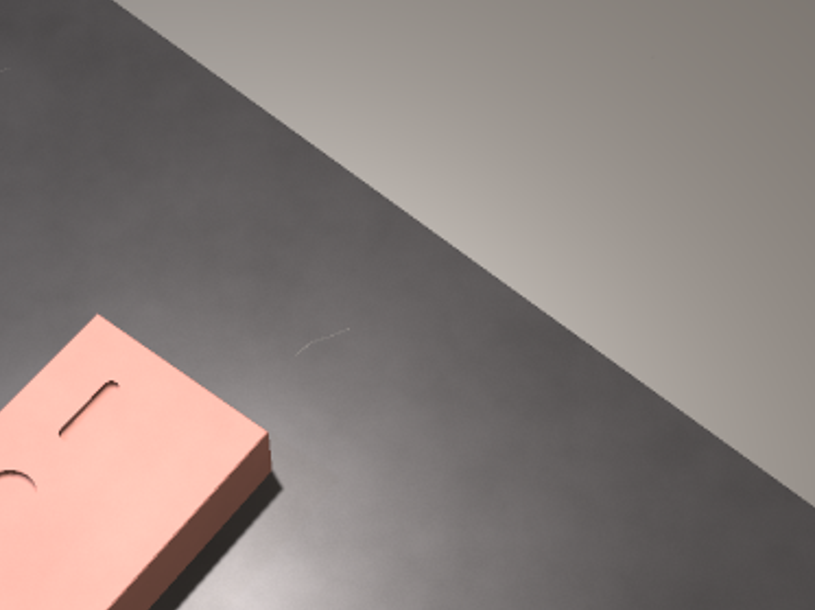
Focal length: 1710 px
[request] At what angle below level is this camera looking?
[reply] 57°
